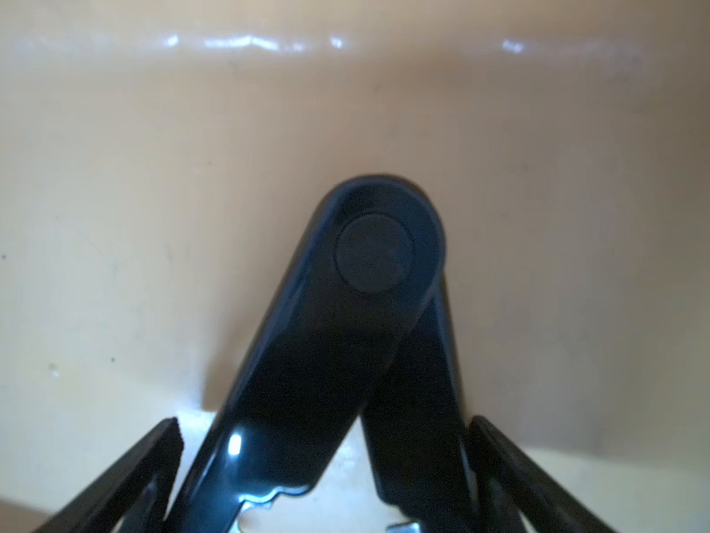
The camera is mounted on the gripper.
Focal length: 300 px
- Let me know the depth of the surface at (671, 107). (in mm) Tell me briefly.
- Looks like 83mm.
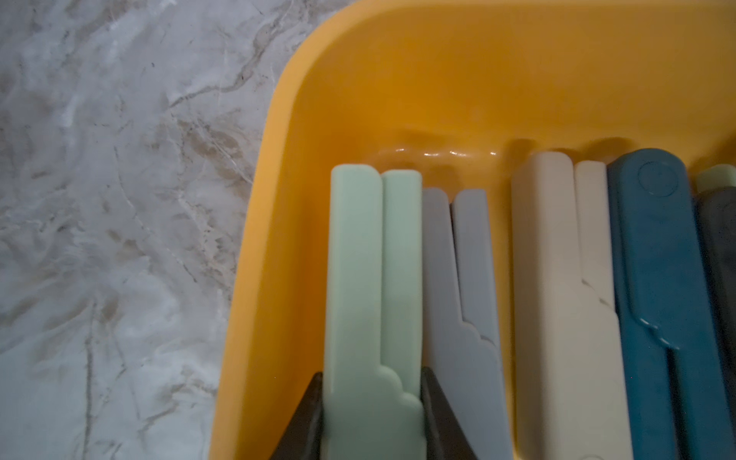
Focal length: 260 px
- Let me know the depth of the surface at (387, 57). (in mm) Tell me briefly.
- Looks like 100mm.
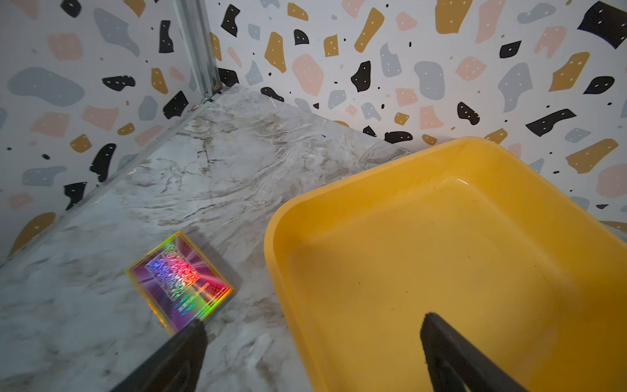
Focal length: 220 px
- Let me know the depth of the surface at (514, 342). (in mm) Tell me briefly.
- Looks like 229mm.
